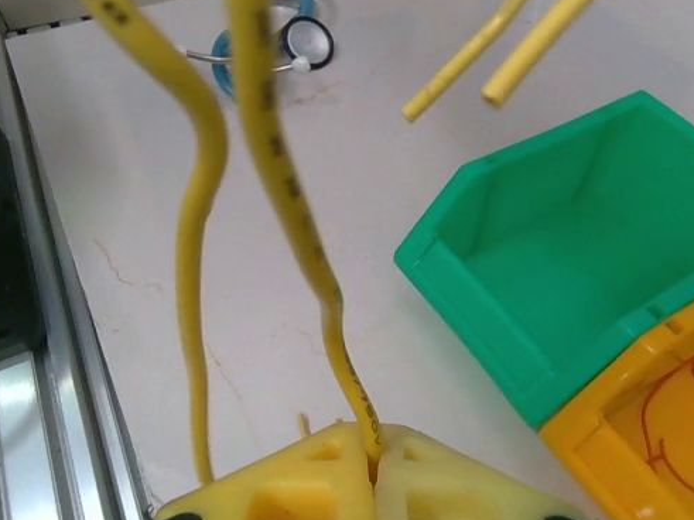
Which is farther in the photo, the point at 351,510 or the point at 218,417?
the point at 218,417

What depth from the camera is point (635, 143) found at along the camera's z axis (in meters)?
0.335

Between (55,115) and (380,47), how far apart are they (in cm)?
27.3

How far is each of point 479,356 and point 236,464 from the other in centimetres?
13.1

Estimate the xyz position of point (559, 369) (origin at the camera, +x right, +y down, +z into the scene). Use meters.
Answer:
(0.098, 0.050, 0.253)

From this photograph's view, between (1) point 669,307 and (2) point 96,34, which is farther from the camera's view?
(2) point 96,34

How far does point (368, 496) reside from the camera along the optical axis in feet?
0.223

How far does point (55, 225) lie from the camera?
0.370 m

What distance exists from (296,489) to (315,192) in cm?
32.3

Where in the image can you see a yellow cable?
(269,129)

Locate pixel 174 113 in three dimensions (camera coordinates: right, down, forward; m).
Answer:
(-0.134, -0.114, 0.433)

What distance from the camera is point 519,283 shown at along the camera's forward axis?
33.7 centimetres

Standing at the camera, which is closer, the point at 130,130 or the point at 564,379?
the point at 564,379

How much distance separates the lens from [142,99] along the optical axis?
444 mm

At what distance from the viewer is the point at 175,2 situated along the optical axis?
533 mm

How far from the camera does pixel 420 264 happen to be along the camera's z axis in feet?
1.002

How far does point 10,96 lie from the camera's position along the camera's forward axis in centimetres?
44.5

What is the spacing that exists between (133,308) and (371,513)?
0.960 ft
